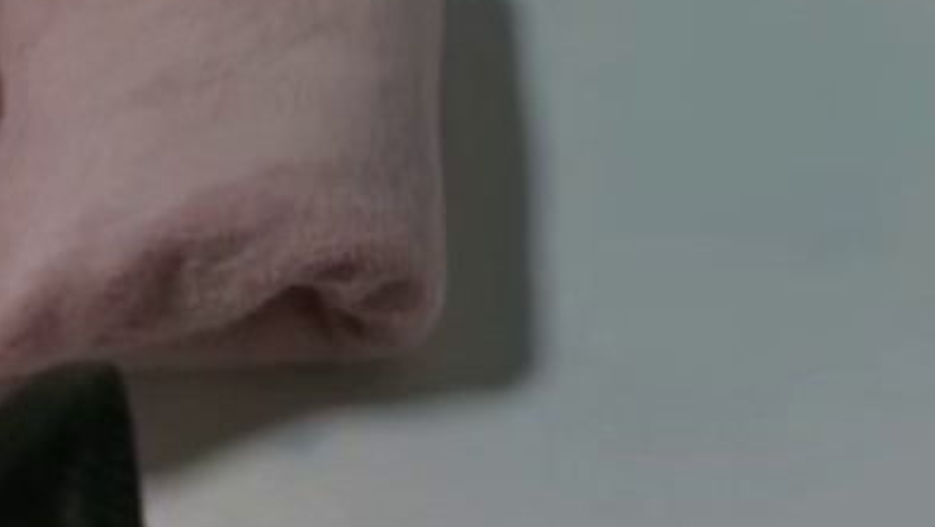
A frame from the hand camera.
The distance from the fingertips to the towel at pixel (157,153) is 29 centimeters.
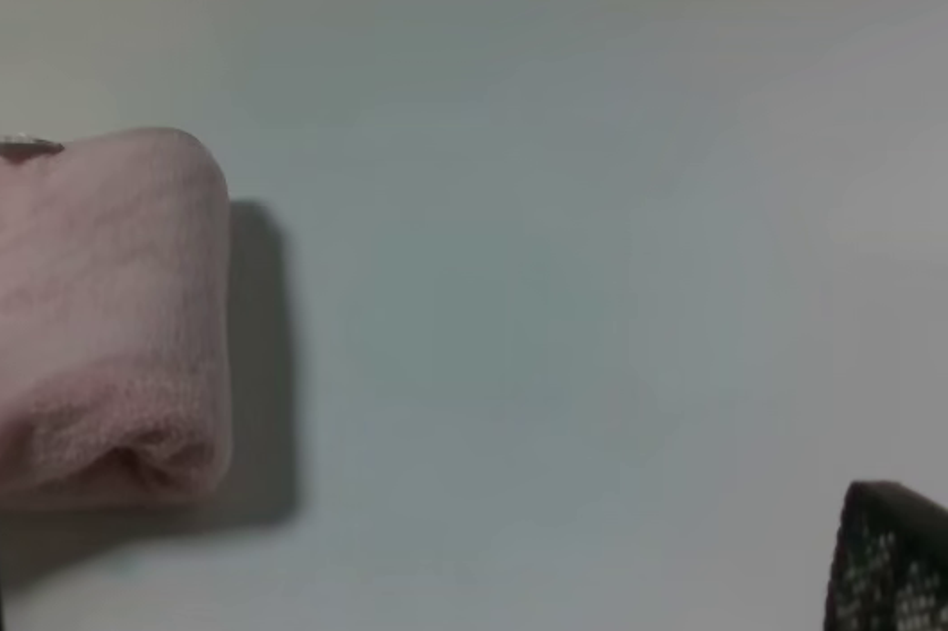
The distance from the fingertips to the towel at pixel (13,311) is 31 centimeters.
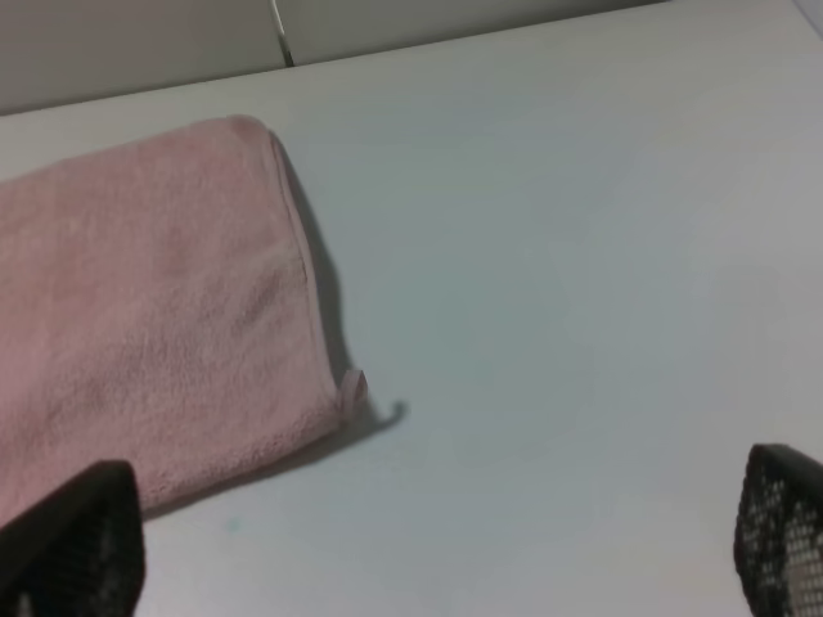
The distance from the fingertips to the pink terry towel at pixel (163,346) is 37 centimeters.
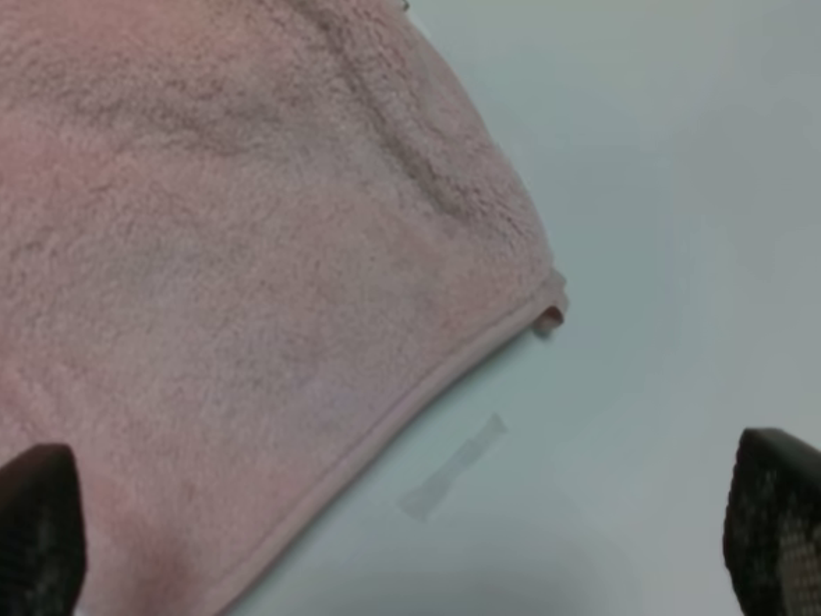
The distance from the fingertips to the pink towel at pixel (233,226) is 11 centimeters.
